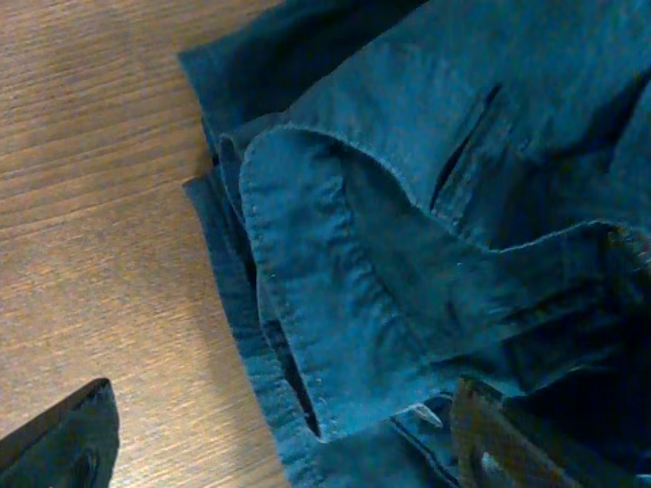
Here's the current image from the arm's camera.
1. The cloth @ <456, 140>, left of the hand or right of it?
right
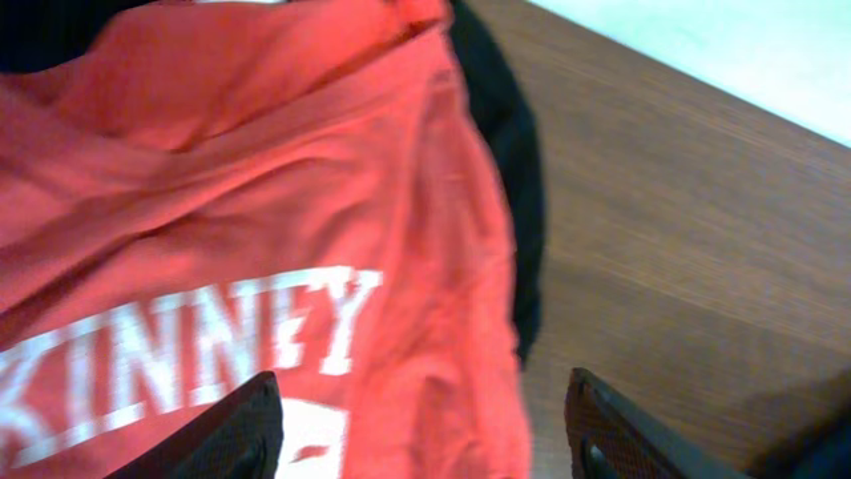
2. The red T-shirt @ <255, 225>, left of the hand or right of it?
left
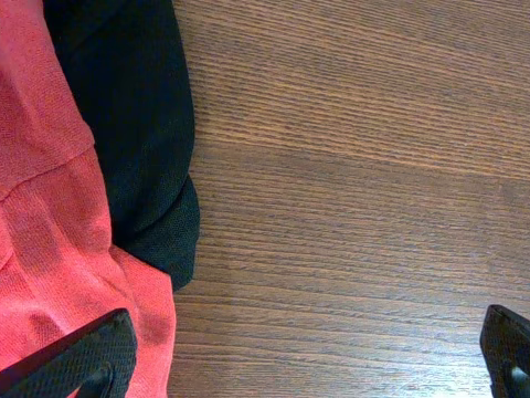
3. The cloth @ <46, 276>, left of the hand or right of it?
left
